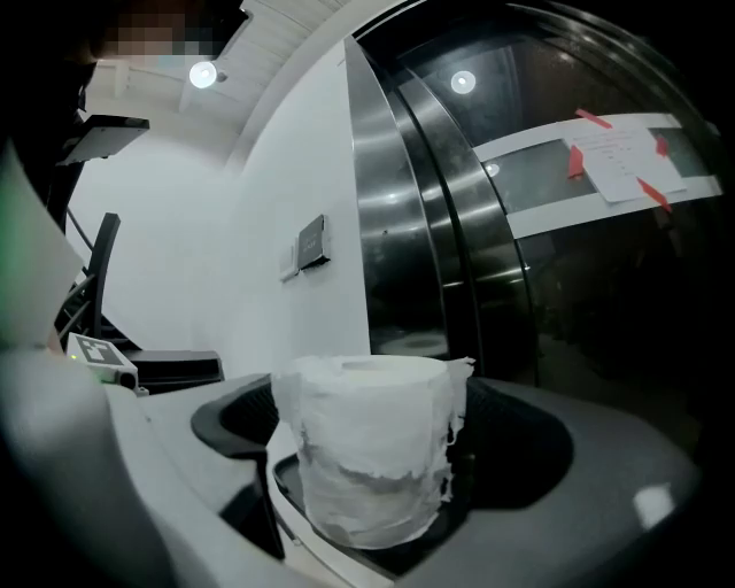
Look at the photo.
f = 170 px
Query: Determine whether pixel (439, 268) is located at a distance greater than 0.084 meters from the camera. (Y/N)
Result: Y
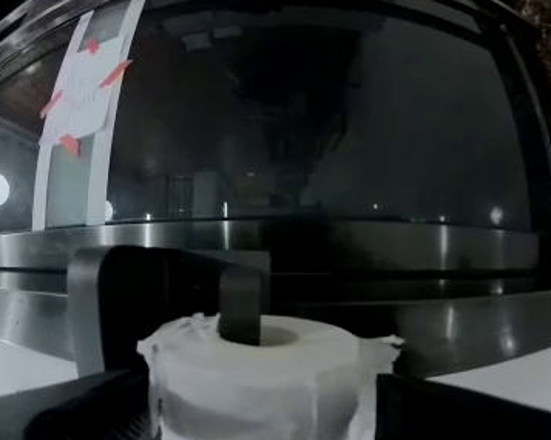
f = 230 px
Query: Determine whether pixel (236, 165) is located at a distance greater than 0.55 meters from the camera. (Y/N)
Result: N
